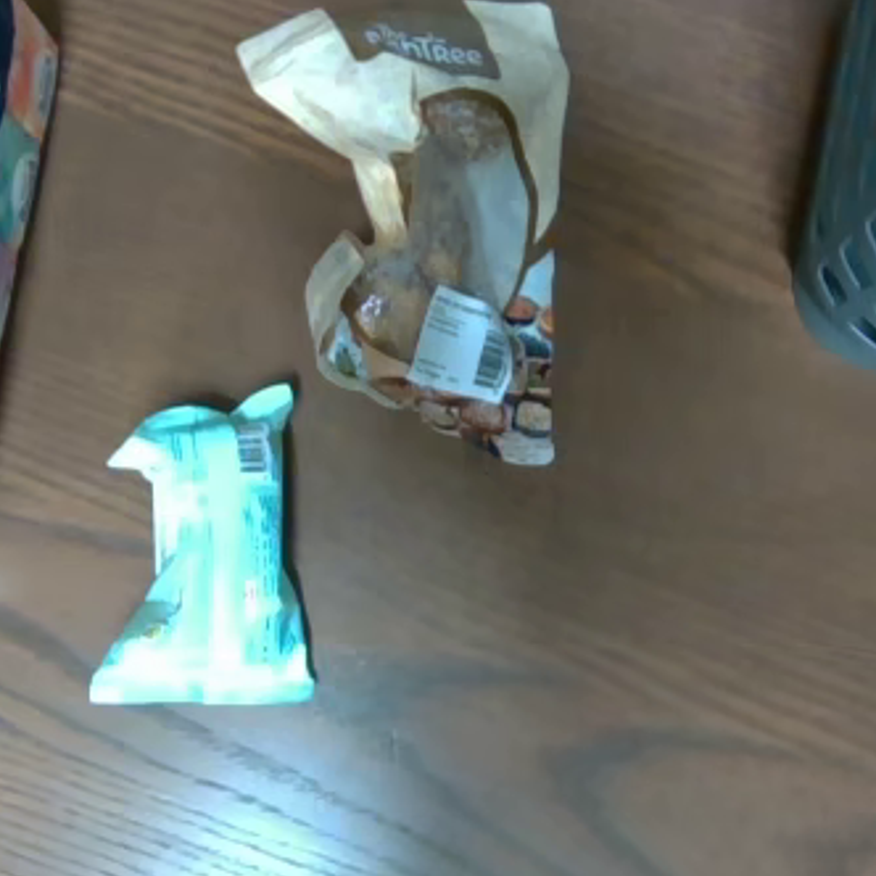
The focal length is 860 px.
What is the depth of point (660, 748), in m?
0.36
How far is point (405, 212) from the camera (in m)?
0.36
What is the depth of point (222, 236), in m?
0.39
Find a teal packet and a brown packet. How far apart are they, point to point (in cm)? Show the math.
Teal packet: pixel (209, 650), depth ≈ 33.1 cm
Brown packet: pixel (420, 88), depth ≈ 34.7 cm
Difference across the image ≈ 23.9 cm
Depth difference = 34.7 − 33.1 = 1.6 cm
Distance = √(difference across the image² + depth difference²) = √(23.9² + 1.6²) = 24.0 cm
